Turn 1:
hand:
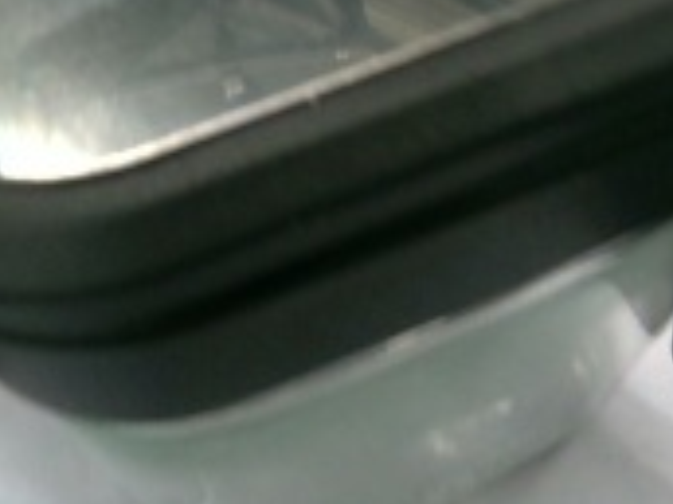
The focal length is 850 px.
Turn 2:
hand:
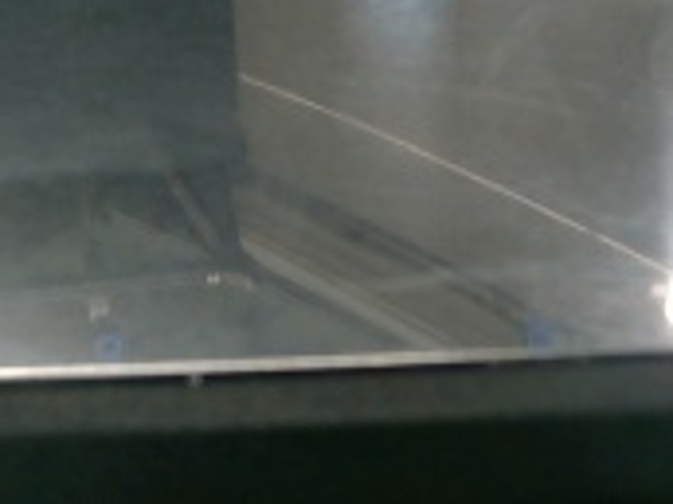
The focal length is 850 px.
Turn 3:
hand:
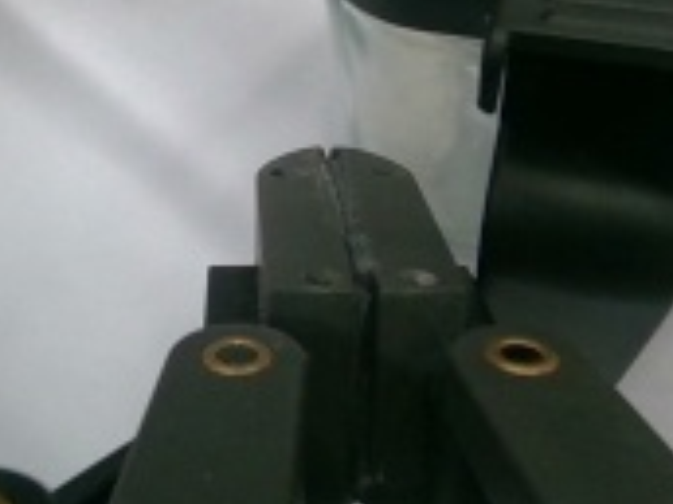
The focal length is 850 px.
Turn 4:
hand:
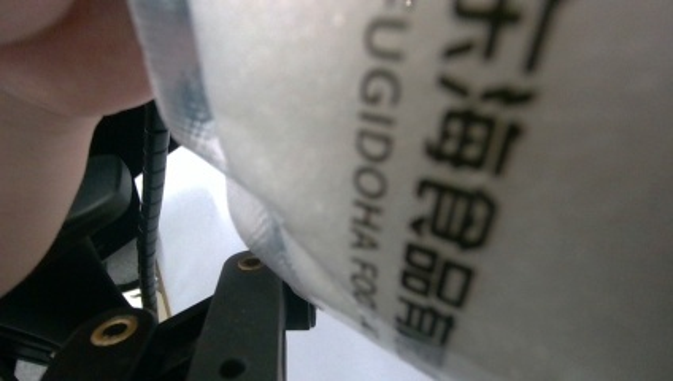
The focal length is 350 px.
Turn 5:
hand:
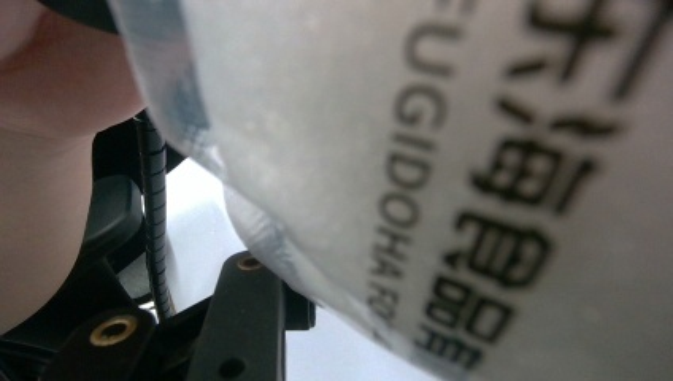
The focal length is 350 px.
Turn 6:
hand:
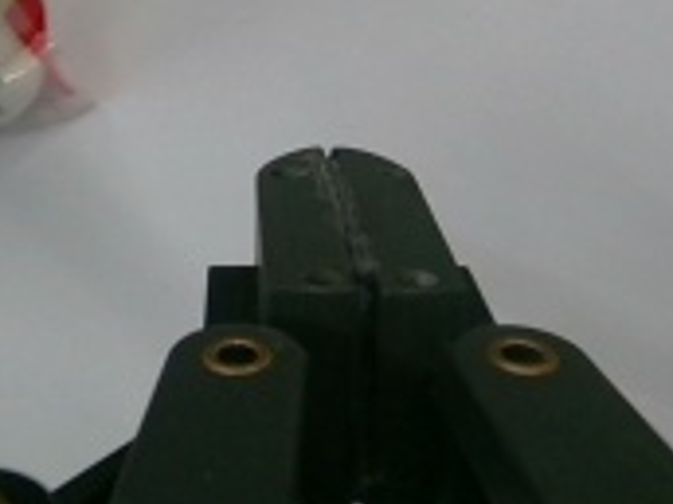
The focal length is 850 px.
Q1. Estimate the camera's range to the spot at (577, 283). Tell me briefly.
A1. 10.7 inches or so.

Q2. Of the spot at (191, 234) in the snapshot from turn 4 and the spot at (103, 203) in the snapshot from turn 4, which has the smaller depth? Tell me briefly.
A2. It's the spot at (103, 203) in the snapshot from turn 4.

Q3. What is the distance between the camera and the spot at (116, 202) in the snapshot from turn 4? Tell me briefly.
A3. Depth: 10.2 inches.

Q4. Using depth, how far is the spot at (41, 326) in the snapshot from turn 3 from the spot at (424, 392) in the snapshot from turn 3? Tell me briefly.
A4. approx 4.1 inches

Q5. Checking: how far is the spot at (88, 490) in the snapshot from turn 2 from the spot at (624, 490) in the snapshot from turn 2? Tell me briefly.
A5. My estimate is 1.6 inches.

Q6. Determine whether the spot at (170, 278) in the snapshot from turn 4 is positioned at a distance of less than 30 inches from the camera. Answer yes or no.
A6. yes

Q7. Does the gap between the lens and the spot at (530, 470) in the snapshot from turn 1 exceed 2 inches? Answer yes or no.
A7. yes

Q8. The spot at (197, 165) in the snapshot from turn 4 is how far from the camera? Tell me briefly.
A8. About 15.3 inches from the camera.

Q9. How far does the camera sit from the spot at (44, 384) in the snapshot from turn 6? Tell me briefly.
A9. Around 11.4 inches.

